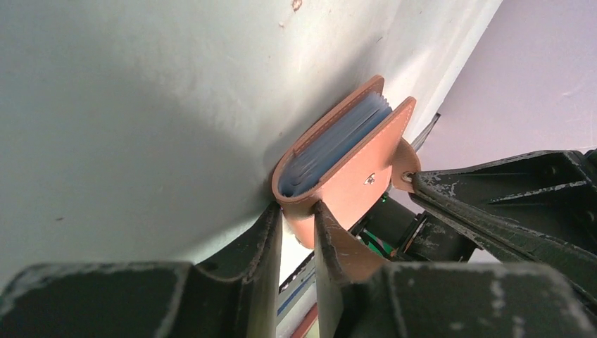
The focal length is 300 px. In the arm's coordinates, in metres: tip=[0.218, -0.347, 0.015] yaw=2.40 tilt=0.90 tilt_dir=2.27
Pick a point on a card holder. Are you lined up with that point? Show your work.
Card holder: at (336, 168)
Going straight down, the gripper lands at: (282, 196)
Offset right in the image: about 0.012 m
Offset up in the image: about 0.030 m
Image right, in the arm's axes = (cos(yaw), sin(yaw)) = (cos(2.40), sin(2.40)) = (-0.737, 0.675)
Image up, in the arm's axes = (-sin(yaw), cos(yaw)) = (-0.675, -0.737)
Move = offset right * image right + offset up * image up = 0.012 * (-0.737, 0.675) + 0.030 * (-0.675, -0.737) = (-0.029, -0.014) m
Goal = tip + move = (0.218, -0.347) + (-0.029, -0.014) = (0.189, -0.361) m
Distance to move = sqrt((-0.029)^2 + (-0.014)^2) = 0.032 m
Lined up (within 0.02 m)? 0.032 >= 0.02, so no
